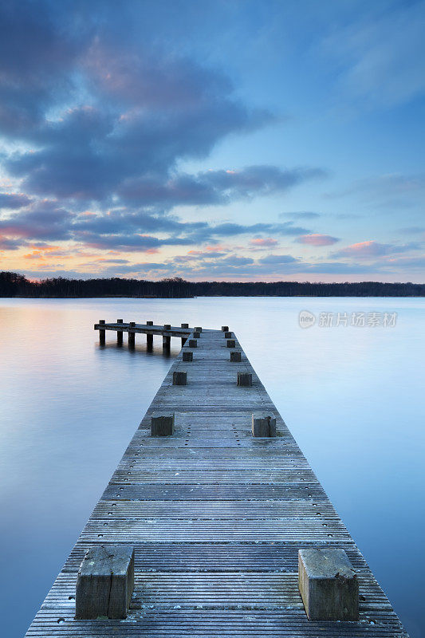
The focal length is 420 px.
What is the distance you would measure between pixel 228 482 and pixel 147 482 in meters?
0.82

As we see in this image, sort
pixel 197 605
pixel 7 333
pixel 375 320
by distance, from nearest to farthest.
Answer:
pixel 197 605
pixel 7 333
pixel 375 320

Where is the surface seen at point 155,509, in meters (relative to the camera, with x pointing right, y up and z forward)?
(-0.49, -1.66, 3.65)

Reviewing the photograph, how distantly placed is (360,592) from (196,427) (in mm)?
3664

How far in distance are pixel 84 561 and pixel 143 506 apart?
1335 mm

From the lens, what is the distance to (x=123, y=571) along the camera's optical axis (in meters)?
2.32

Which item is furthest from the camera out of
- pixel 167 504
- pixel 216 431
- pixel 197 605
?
pixel 216 431

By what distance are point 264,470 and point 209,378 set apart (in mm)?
5364

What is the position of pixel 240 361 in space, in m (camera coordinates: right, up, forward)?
(0.82, -1.25, 12.27)

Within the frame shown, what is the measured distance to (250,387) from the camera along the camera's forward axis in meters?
8.80

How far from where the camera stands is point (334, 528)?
11.1 ft

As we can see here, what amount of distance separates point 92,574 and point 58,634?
34 cm

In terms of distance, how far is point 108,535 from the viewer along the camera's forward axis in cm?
323

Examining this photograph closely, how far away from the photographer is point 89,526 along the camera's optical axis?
133 inches

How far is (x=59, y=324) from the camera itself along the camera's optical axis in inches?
1672

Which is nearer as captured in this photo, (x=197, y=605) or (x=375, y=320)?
(x=197, y=605)

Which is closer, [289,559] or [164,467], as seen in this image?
[289,559]

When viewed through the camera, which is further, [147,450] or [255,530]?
[147,450]

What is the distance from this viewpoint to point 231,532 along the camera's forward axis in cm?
327

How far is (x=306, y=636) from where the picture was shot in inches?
89.8

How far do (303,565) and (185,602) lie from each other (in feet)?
2.44

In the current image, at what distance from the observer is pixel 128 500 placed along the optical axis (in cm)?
383

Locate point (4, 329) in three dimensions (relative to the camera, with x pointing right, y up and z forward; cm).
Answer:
(-1823, -94, 3669)
